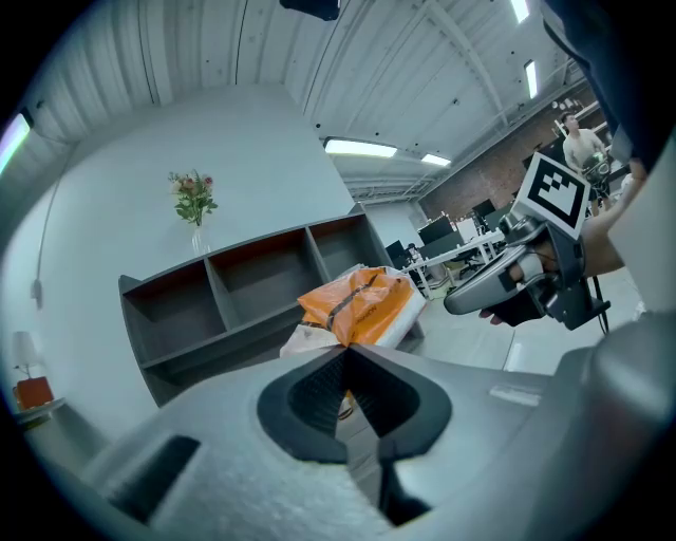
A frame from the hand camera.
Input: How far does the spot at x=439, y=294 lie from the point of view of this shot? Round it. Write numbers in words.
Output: Two hundred sixty-eight centimetres
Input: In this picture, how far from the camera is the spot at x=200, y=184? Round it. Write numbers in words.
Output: Thirty-six centimetres
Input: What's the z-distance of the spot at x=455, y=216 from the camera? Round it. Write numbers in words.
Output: Four hundred twenty-five centimetres
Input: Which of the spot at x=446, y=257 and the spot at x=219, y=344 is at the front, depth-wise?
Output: The spot at x=219, y=344
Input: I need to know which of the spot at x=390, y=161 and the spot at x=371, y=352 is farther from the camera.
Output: The spot at x=390, y=161
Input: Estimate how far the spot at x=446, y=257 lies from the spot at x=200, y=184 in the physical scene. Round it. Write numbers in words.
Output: Two hundred eighty-three centimetres
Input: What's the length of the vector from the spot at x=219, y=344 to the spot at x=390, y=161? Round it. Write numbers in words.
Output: Three hundred seventy-five centimetres
